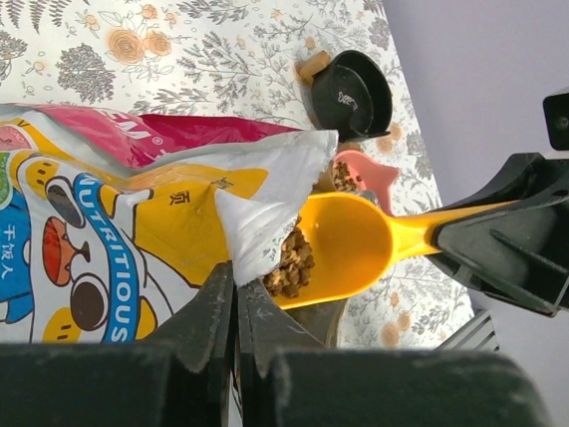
Is the pink bowl at (378,178) out past 100 centimeters from the camera? (yes/no)

No.

Work out how far the pink bowl at (378,178) is from the point at (349,189). Use centimeters.

About 5 centimeters.

From this vantage point, how far off is the point at (289,194) in centimeters?

About 15 centimeters.

For the log: distance between the point at (166,31) and the point at (402,304) in centimeters?

About 51 centimeters.

Which one is deeper in the image, the point at (528,147) or the point at (349,189)?

The point at (528,147).

When you look at this picture and think about how far things are from the camera, which would you say is nearer, the point at (166,31) or the point at (402,304)?

The point at (166,31).

